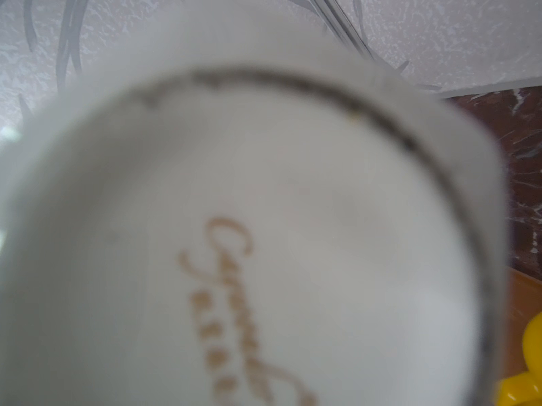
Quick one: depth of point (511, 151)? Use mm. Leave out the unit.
362

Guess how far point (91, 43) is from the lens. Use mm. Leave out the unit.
507

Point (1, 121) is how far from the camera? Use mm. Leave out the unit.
500

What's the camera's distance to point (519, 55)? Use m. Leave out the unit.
0.414

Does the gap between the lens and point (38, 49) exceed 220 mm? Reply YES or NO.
YES.

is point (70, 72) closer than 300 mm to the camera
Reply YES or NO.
NO.

